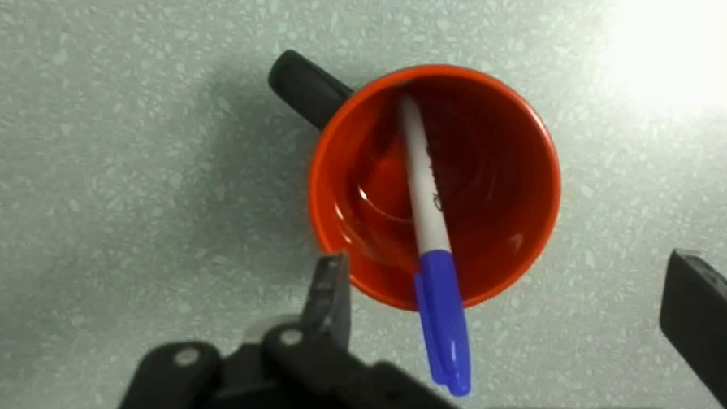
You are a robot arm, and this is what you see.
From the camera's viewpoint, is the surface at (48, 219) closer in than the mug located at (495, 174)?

No

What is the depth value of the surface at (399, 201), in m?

About 0.277 m

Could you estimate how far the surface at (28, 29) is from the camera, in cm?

About 27.9 cm

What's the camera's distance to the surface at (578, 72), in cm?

About 27.4 cm

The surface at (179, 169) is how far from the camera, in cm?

About 29.4 cm

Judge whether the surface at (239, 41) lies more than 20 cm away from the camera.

Yes

